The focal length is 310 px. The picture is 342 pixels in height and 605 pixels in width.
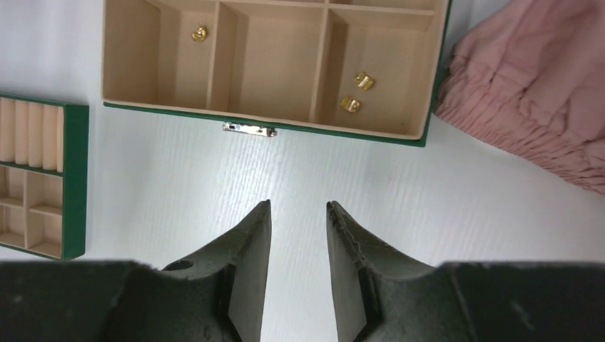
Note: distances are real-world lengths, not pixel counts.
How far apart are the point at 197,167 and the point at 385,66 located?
7.17 inches

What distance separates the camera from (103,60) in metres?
0.218

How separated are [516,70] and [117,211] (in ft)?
1.155

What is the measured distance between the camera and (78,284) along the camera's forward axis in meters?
0.033

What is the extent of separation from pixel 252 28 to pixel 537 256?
284 mm

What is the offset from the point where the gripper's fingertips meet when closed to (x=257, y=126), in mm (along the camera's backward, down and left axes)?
(-57, -47, 28)

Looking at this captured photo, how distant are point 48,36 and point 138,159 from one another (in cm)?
14.9

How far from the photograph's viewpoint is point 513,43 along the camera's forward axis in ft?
0.612

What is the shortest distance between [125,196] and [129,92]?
11.1cm

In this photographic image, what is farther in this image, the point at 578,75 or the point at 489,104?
the point at 489,104

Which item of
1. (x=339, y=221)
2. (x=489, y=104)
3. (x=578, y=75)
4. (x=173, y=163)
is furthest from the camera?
(x=173, y=163)

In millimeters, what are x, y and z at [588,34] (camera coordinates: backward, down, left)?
(-152, -68, -143)

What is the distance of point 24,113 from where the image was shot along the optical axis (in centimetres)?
29.2

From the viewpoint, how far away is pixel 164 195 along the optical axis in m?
0.292

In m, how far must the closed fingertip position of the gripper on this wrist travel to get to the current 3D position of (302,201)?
0.114

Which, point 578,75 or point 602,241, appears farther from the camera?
point 602,241

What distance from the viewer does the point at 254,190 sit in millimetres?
272

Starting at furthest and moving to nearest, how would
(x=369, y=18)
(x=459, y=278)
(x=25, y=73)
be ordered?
(x=25, y=73) > (x=369, y=18) > (x=459, y=278)

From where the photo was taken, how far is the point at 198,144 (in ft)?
0.911

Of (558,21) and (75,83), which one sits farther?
(75,83)

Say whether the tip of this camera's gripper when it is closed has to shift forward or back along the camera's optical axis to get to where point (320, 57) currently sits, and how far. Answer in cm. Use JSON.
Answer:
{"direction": "forward", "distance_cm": 6.2}

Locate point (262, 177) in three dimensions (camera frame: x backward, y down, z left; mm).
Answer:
(-269, 5, 33)

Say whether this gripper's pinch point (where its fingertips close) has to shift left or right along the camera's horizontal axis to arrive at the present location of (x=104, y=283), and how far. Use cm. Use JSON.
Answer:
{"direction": "left", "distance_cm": 2.0}

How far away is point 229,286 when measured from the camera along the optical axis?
0.064 meters

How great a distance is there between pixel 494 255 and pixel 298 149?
174 mm

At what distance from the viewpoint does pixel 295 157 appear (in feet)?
0.853

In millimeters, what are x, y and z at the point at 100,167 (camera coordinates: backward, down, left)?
(-304, -5, 199)
